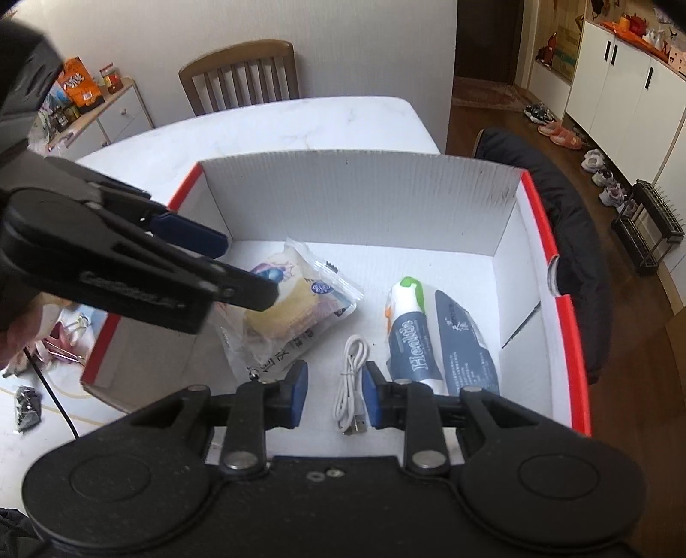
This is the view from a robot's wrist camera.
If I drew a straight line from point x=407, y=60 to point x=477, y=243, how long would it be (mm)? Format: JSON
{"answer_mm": 1044}
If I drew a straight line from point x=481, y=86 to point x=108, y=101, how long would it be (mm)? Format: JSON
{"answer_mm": 2677}
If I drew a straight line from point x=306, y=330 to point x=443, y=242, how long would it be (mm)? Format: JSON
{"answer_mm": 155}
